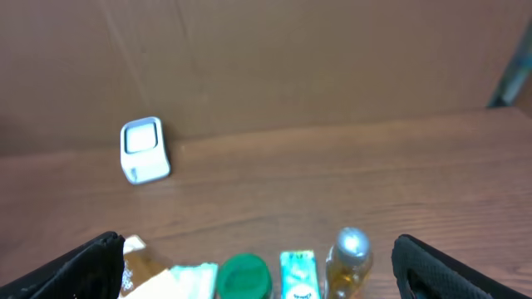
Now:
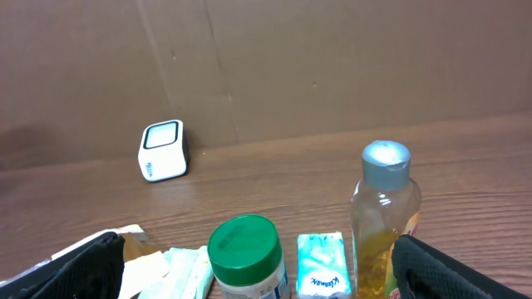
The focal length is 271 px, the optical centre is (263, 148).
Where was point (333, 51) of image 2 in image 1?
[307, 57]
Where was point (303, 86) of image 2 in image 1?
[278, 88]
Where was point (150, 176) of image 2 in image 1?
[135, 179]
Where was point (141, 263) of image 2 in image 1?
[153, 285]
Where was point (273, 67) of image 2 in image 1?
[249, 70]
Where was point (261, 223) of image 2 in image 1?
[255, 261]
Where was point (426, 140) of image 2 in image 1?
[382, 143]
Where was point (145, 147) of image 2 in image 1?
[127, 151]
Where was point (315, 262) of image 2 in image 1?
[294, 279]
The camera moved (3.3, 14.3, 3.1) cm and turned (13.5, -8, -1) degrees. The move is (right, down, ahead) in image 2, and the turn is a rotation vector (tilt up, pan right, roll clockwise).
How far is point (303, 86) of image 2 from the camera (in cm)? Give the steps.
In image 1: (278, 88)
Lens distortion: small
Without the rotation = (278, 88) rotated by (-13.5, 8, 1) degrees = (316, 153)
Disparity in y = 153 - 86 = 67 px
Pixels from centre = 153 - 148 = 5 px
Depth = (focal length * move down - pixels from centre * move ahead) / disparity = (271 * 14.3 - 5 * 3.1) / 67 = (3875.3 - 15.5) / 67 = 3859.8 / 67 = 57.6 cm
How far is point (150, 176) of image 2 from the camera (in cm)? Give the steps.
In image 1: (135, 179)
Lens distortion: small
Without the rotation = (135, 179) rotated by (-13.5, 8, 1) degrees = (172, 241)
Disparity in y = 241 - 176 = 65 px
Pixels from centre = 241 - 148 = 93 px
Depth = (focal length * move down - pixels from centre * move ahead) / disparity = (271 * 14.3 - 93 * 3.1) / 65 = (3875.3 - 288.3) / 65 = 3587 / 65 = 55.2 cm
